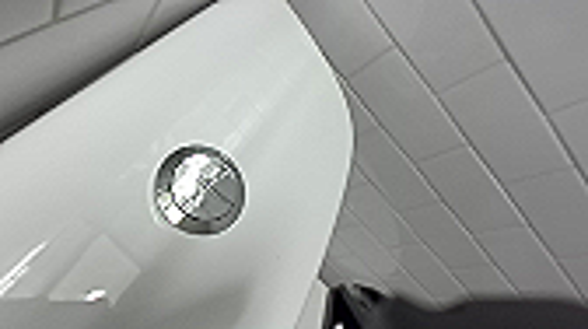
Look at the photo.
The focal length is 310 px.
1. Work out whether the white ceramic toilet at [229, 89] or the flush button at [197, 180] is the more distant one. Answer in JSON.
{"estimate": "white ceramic toilet"}
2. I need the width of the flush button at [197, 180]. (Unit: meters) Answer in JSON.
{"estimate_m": 0.058}
